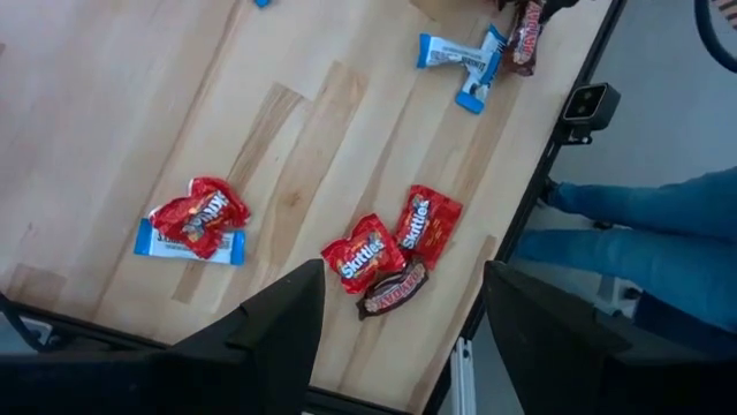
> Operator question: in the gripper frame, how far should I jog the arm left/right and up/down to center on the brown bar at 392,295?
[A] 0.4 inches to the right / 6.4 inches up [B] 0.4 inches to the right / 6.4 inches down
B
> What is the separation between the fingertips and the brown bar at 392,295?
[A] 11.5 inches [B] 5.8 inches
A
